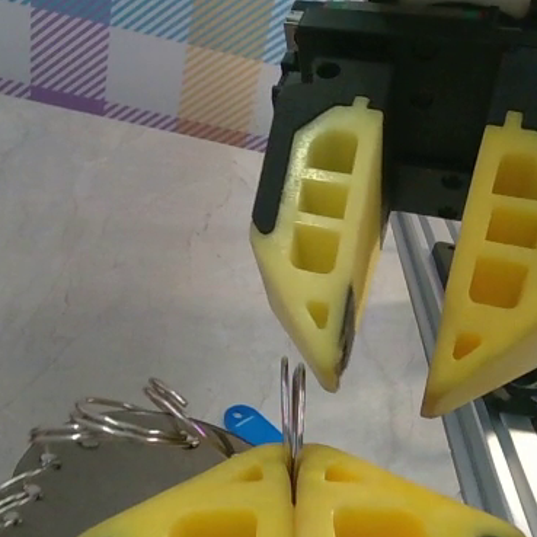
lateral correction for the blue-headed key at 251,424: left
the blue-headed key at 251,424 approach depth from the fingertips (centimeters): 17
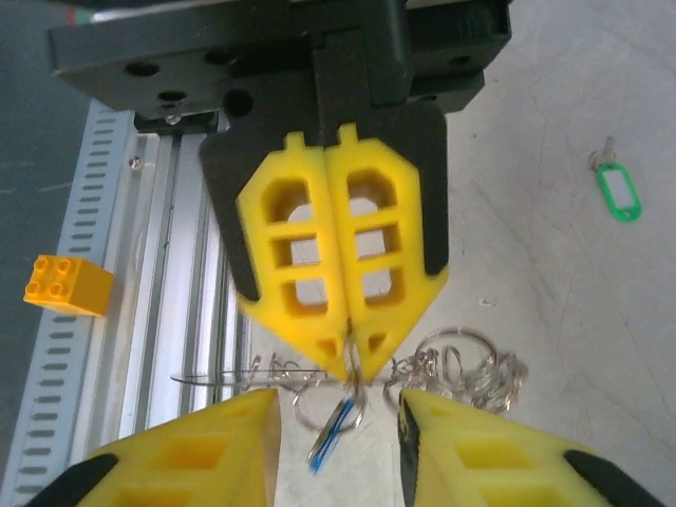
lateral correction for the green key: right
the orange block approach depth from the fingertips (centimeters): 16
